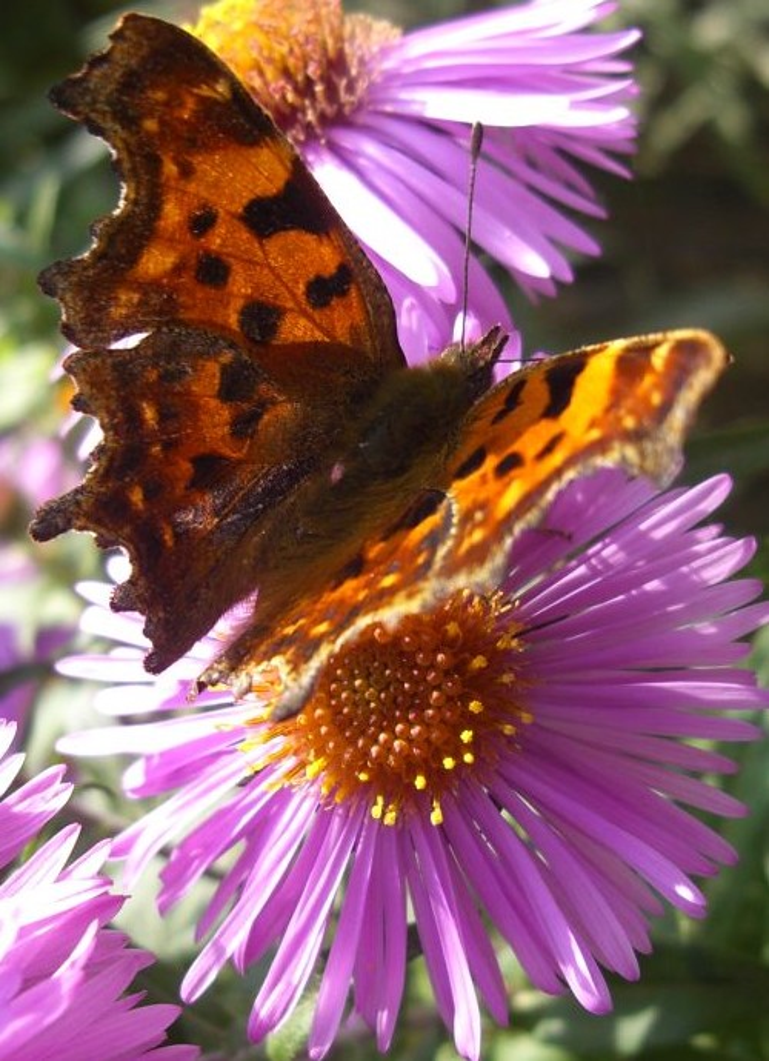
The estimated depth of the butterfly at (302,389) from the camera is 13.4 cm.
